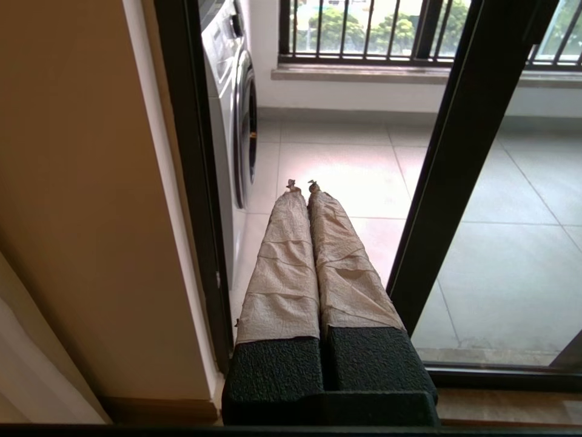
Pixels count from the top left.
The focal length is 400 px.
The surface at (294, 70) and the beige wall near (65, 182): which is further from the camera?
Options: the beige wall near (65, 182) | the surface at (294, 70)
the surface at (294, 70)
Who is nearer to the camera, the surface at (205, 402) or the surface at (173, 142)?
Options: the surface at (205, 402) | the surface at (173, 142)
the surface at (173, 142)
ok so the surface at (339, 114) and the surface at (60, 360), which one is further away from the camera in this shot
Options: the surface at (339, 114) | the surface at (60, 360)
the surface at (339, 114)
Give me the range from the camera to the surface at (393, 20).
Options: 229.0 centimeters | 404.6 centimeters | 129.6 centimeters
229.0 centimeters
Straight-line distance, the surface at (294, 70) to the beige wall near (65, 182)?
Options: 183.8 centimeters | 89.5 centimeters
183.8 centimeters
The surface at (173, 142) and the surface at (60, 360): distance?
Options: 103.1 centimeters | 34.7 centimeters | 59.8 centimeters | 20.2 centimeters
59.8 centimeters
